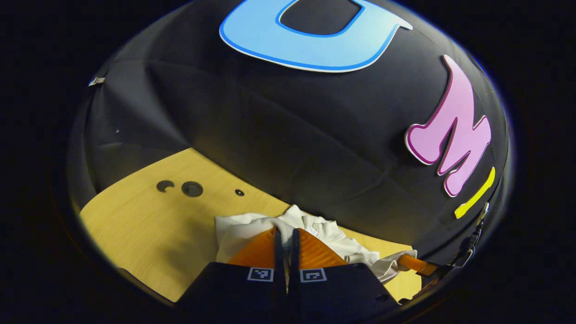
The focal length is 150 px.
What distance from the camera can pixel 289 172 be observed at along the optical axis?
325 millimetres

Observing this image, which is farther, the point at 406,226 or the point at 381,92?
the point at 406,226

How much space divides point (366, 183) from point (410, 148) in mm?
128

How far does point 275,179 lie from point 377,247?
0.473 m

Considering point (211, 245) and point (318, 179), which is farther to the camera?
point (318, 179)

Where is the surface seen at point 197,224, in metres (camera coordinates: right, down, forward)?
(-0.179, 0.141, 0.230)

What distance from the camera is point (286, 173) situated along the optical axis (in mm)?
331

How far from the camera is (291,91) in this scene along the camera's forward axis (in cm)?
20.8

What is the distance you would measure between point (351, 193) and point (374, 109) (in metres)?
0.211

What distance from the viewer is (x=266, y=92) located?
220 millimetres

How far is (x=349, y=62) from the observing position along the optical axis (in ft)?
0.497

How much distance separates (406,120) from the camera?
17.2 centimetres

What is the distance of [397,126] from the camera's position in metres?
0.184

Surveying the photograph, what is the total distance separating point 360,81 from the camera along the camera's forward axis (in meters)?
0.164

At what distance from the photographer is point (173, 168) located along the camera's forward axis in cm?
30.7

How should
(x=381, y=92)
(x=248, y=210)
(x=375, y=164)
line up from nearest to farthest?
(x=381, y=92), (x=375, y=164), (x=248, y=210)

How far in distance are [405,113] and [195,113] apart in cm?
43.0

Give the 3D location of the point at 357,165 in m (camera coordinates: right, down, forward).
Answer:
(0.130, 0.008, 0.256)

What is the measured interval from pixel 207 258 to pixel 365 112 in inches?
14.93

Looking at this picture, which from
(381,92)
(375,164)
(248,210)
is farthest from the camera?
(248,210)

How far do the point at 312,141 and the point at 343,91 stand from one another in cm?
11.0

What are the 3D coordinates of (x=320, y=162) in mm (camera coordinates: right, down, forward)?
(62, 0, 279)

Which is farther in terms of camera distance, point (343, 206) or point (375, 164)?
point (343, 206)
